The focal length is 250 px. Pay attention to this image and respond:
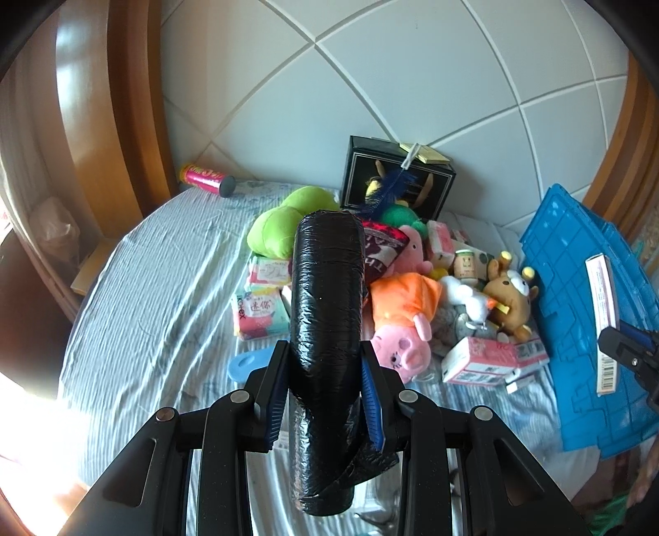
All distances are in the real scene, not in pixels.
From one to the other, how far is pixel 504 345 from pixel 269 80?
826mm

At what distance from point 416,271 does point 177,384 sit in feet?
1.572

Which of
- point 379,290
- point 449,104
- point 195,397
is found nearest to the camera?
point 195,397

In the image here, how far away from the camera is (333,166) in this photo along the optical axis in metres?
0.723

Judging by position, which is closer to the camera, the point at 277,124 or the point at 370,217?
the point at 370,217

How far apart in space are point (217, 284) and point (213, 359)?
0.163 metres

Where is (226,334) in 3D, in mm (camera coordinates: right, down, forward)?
(-174, 90, 417)

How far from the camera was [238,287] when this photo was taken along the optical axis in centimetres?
47.0

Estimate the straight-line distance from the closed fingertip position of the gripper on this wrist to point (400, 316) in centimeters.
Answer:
28.9

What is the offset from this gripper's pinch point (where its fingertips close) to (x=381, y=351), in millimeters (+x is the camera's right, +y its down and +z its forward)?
(84, 69, 236)

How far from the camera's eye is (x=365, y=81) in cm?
51.1

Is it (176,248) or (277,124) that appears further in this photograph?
(277,124)

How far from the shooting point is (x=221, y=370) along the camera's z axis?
0.377 meters

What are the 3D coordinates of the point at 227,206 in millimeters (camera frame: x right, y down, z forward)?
(-275, -213, 651)

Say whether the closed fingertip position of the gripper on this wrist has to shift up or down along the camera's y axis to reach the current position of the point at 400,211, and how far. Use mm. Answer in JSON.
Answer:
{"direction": "up", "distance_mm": 194}

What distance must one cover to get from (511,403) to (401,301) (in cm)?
33.3

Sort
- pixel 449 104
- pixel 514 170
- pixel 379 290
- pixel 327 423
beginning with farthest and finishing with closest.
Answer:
pixel 514 170
pixel 449 104
pixel 379 290
pixel 327 423

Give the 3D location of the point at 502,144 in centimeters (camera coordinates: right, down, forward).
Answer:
(55.6, -43.4, 56.7)

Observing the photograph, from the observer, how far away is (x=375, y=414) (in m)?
0.076

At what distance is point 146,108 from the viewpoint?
1.509 ft

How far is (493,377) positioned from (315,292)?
1.381 ft

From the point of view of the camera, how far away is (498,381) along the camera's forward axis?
1.196 ft

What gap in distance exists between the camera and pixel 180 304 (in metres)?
0.443

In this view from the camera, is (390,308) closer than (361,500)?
No

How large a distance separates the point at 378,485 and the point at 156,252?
65.4 cm

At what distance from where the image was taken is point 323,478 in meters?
0.087

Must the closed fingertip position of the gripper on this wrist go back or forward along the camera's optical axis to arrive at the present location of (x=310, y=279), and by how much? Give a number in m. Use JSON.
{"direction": "back", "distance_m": 0.020}
